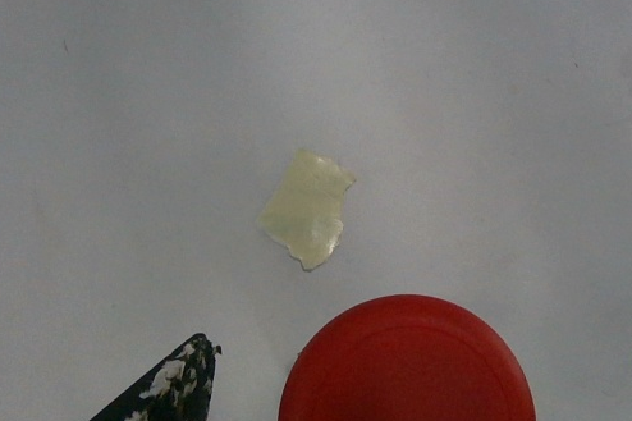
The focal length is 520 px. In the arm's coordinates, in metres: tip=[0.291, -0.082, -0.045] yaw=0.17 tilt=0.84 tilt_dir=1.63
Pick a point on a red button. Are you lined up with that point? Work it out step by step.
Red button: at (407, 415)
Going straight down, the gripper lands at: (430, 354)
Error right in the picture ≈ -0.009 m
Error up in the picture ≈ -0.011 m
Picture right, in the arm's axes = (cos(yaw), sin(yaw)) = (cos(0.17), sin(0.17)) = (0.986, 0.169)
Picture up, in the arm's axes = (-sin(yaw), cos(yaw)) = (-0.169, 0.986)
Move = error right * picture right + error up * picture up = -0.009 * (0.986, 0.169) + (-0.011) * (-0.169, 0.986) = (-0.007, -0.012) m
Target = tip + move = (0.291, -0.082) + (-0.007, -0.012) = (0.284, -0.094) m
Distance to move = sqrt((-0.007)^2 + (-0.012)^2) = 0.014 m
Lined up (within 0.02 m)? 0.014 < 0.02, so yes
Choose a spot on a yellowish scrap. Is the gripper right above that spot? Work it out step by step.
Yellowish scrap: at (307, 209)
Going straight down, the gripper lands at: (430, 354)
Error right in the picture ≈ -0.026 m
Error up in the picture ≈ 0.044 m
Picture right, in the arm's axes = (cos(yaw), sin(yaw)) = (cos(0.17), sin(0.17)) = (0.986, 0.169)
Picture up, in the arm's axes = (-sin(yaw), cos(yaw)) = (-0.169, 0.986)
Move = error right * picture right + error up * picture up = -0.026 * (0.986, 0.169) + 0.044 * (-0.169, 0.986) = (-0.033, 0.039) m
Target = tip + move = (0.291, -0.082) + (-0.033, 0.039) = (0.258, -0.043) m
Distance to move = sqrt((-0.033)^2 + 0.039^2) = 0.051 m
Lined up (within 0.02 m)? 0.051 >= 0.02, so no
